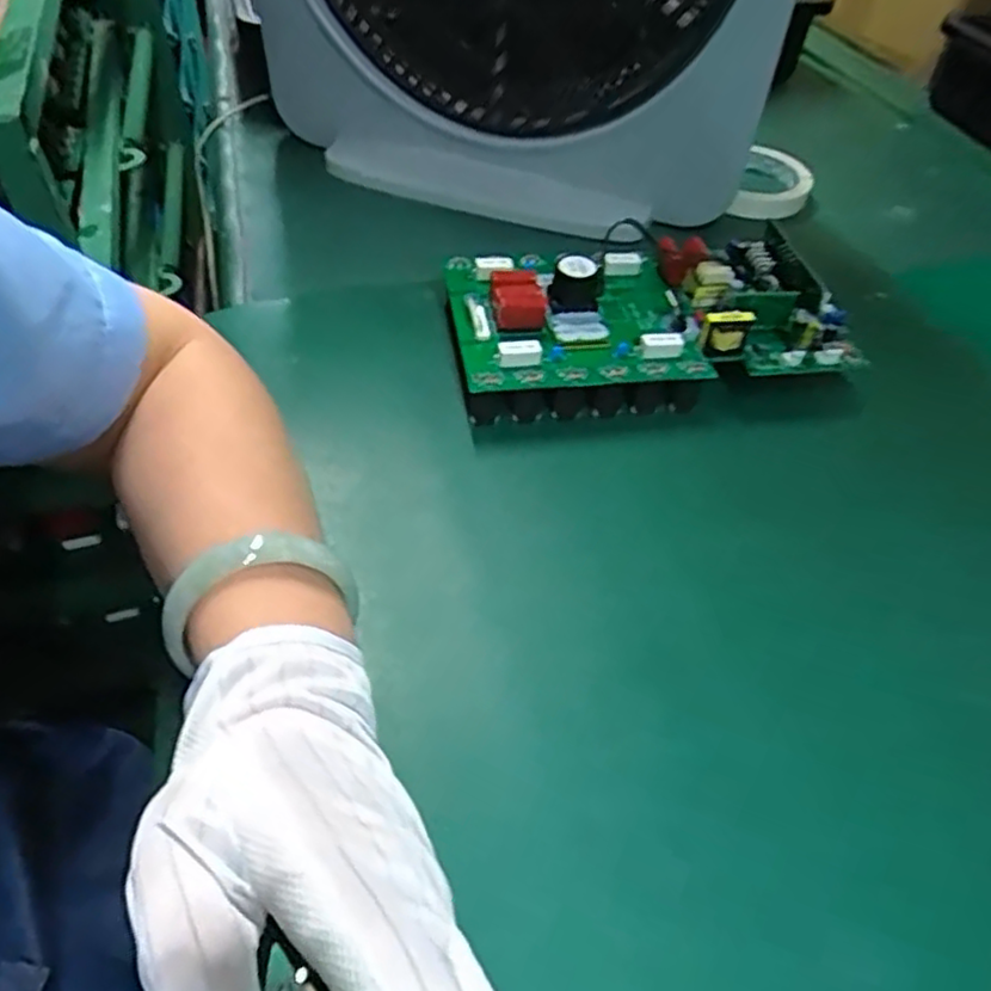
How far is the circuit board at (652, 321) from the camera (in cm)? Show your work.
Opposite edges: (456, 369), (830, 291)
True size ~ 23.2 cm
Size in the image = sqrt((830 - 456)**2 + (369 - 291)**2) = 382 px
Focal length ~ 760 px
Distance from the camera = focal length * true size / size in the image = 760 * 23.2 / 382 = 46.2 cm
